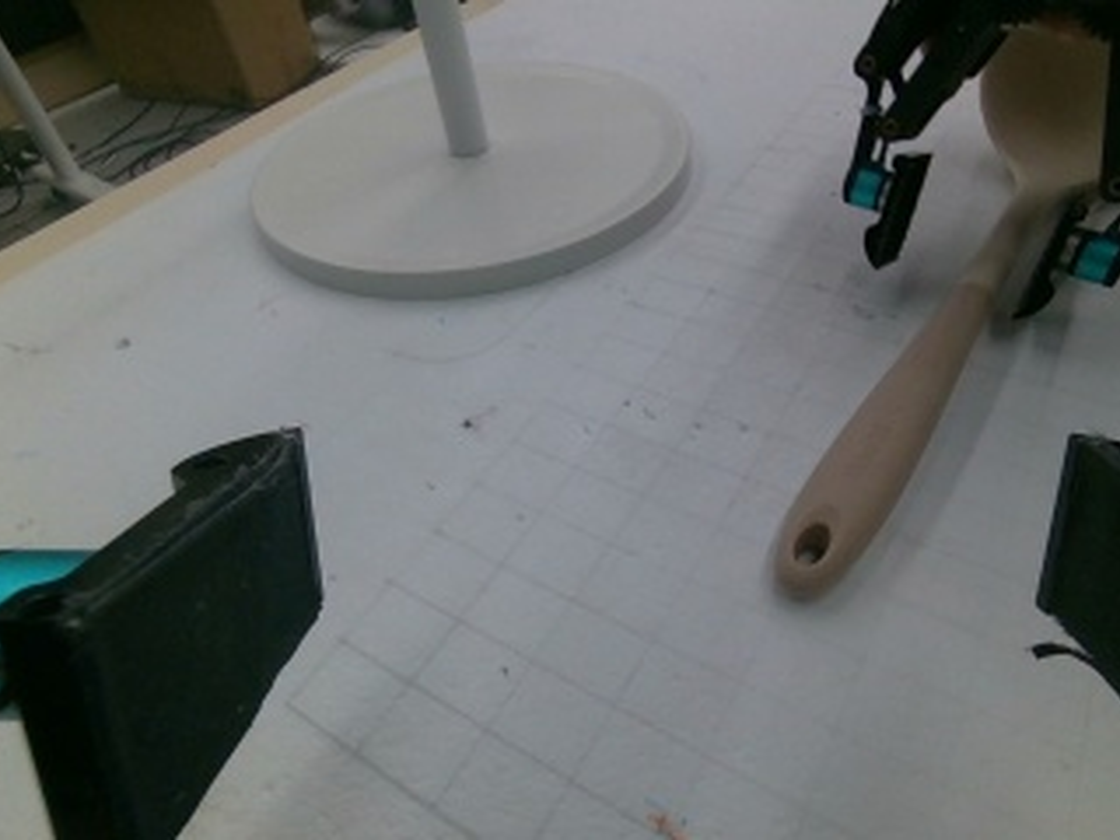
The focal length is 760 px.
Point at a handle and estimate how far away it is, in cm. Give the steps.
Location: (841, 509)
Endpoints: (887, 372), (943, 409)
Size in pixels = √((943 − 887)² + (409 − 372)²) = 67 px
Physical size ≈ 1.9 cm
Depth = focal length × physical size / size in pixels = 760 × 1.9 / 67 = 21.6 cm
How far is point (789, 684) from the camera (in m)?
0.18
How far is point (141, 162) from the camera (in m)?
1.76
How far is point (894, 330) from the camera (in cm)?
27.1
